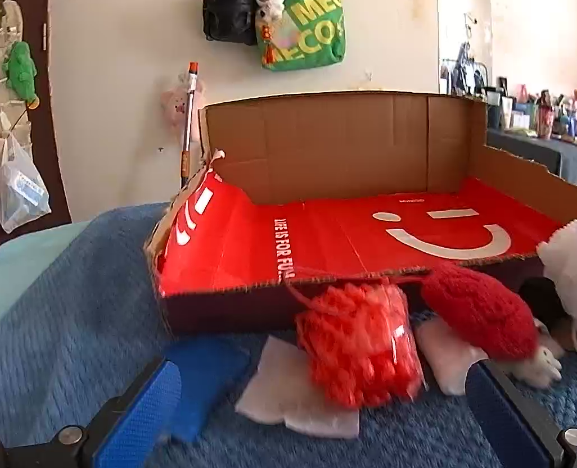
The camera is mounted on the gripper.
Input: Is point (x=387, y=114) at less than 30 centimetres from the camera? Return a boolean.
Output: False
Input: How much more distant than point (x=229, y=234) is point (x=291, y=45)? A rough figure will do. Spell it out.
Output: Eighty-one centimetres
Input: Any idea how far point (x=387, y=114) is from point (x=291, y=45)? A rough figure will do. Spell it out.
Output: Ninety centimetres
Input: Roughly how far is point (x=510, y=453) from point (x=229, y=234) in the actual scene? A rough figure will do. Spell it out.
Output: Twenty-nine centimetres
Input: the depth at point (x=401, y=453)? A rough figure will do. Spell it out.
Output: Twelve centimetres
